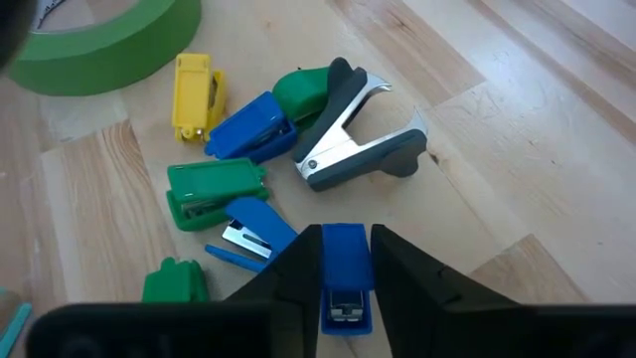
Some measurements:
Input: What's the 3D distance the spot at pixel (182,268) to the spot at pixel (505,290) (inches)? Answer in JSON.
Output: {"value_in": 5}
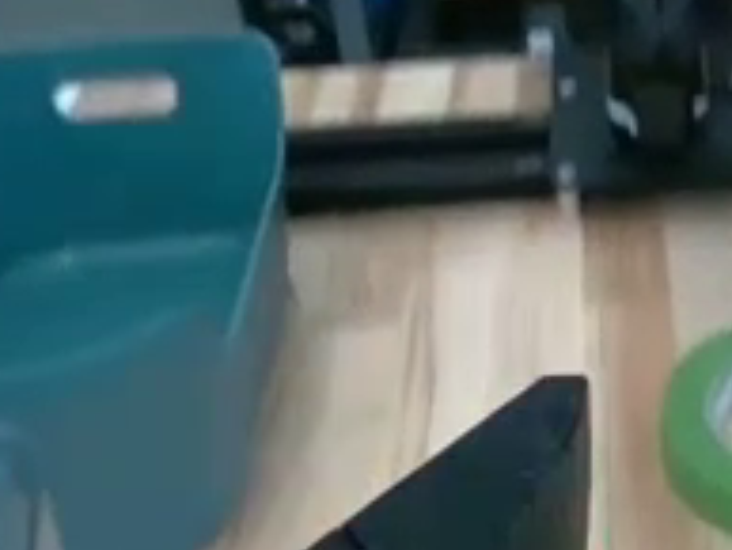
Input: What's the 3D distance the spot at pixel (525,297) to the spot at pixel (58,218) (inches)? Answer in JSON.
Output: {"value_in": 10}
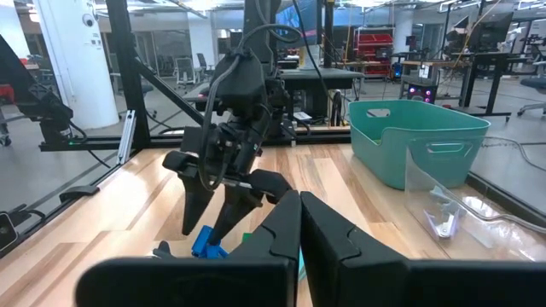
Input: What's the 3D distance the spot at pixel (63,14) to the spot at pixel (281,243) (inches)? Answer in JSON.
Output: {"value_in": 130}
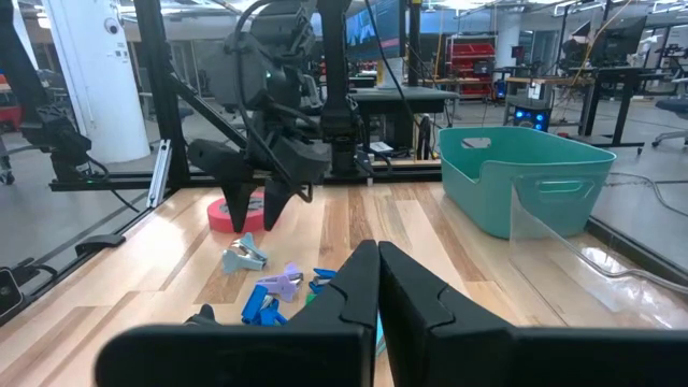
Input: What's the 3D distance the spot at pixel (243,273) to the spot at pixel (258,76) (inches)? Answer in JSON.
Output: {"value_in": 9}
